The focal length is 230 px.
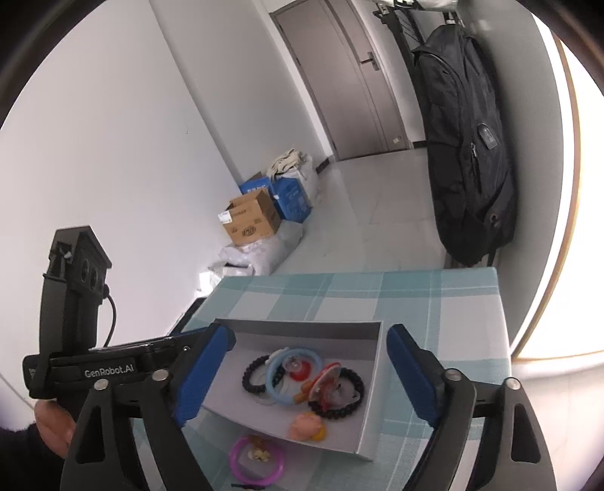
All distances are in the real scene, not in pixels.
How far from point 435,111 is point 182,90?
1385mm

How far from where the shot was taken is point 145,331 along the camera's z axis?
0.871 metres

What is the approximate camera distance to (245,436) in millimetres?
163

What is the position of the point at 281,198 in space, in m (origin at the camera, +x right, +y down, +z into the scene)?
(-0.157, -0.377, 1.332)

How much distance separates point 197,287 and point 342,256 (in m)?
0.771

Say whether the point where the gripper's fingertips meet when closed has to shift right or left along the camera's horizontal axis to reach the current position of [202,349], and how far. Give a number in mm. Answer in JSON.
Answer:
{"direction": "left", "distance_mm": 44}

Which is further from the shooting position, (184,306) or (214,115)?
(214,115)

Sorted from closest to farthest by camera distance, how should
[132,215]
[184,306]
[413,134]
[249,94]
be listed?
[132,215]
[184,306]
[249,94]
[413,134]

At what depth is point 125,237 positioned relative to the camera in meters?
0.809

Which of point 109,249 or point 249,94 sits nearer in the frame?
point 109,249

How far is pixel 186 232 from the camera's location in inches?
42.78

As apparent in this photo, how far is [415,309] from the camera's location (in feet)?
0.741

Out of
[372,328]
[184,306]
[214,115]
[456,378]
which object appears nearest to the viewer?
[456,378]

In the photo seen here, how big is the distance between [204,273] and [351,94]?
214.3 cm

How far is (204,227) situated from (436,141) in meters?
1.174

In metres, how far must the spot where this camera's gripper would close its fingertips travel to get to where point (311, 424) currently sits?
0.094

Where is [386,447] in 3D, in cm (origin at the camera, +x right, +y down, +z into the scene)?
(6.0, 14.3, 13.0)

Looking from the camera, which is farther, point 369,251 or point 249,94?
point 249,94

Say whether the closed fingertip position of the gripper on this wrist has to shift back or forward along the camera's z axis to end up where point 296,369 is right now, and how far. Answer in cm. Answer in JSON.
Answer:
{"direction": "forward", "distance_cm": 8.2}

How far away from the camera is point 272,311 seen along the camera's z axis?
31.3 cm

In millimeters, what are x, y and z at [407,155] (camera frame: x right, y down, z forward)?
(959, -1041, 1940)

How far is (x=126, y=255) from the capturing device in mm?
815

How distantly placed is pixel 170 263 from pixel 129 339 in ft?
1.426

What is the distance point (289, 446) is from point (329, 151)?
2685mm

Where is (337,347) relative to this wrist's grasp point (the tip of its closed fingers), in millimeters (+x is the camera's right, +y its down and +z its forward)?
(25, 40, 69)

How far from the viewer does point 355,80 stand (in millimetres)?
1748

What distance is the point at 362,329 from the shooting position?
171 mm
